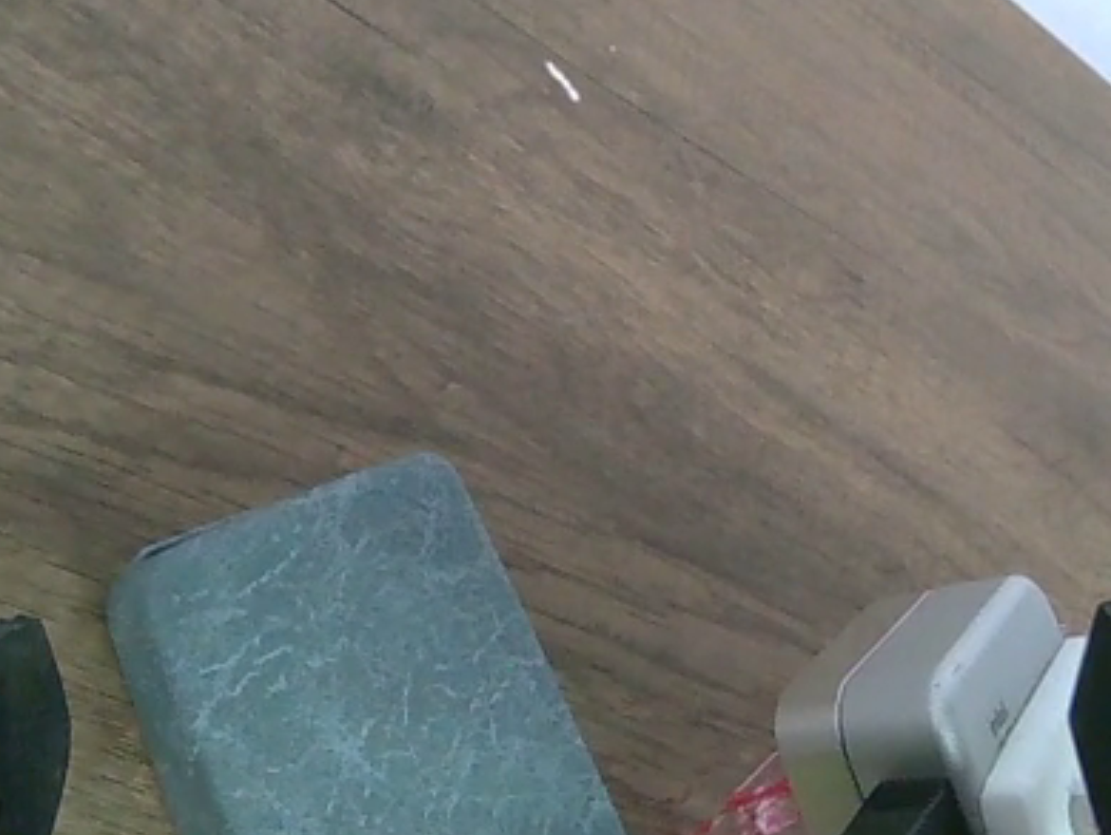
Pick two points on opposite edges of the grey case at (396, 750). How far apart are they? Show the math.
Actual size ≈ 7.0 cm
Opposite edges: (178, 827), (560, 693)
Size in the image = √((560 - 178)² + (827 - 693)²) = 405 px
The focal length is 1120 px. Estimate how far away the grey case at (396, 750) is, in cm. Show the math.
Distance = focal length · actual size / size in the image = 1120 · 7.0 / 405 = 19.4 cm
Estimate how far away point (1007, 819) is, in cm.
11.5
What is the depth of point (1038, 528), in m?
0.380
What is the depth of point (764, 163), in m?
0.378
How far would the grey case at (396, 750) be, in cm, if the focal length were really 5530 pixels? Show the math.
Distance = focal length · actual size / size in the image = 5530 · 7.0 / 405 = 95.6 cm
